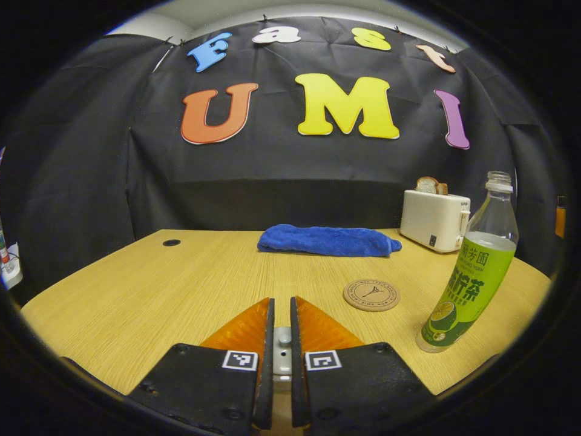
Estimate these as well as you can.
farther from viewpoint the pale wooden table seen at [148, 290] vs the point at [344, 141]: point at [344, 141]
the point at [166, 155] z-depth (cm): 56.0
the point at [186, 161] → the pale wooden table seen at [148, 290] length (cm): 50.4
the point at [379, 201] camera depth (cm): 54.2
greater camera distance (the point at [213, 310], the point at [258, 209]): point at [258, 209]
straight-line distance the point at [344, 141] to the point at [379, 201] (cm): 22.9
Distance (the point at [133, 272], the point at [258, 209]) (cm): 39.3
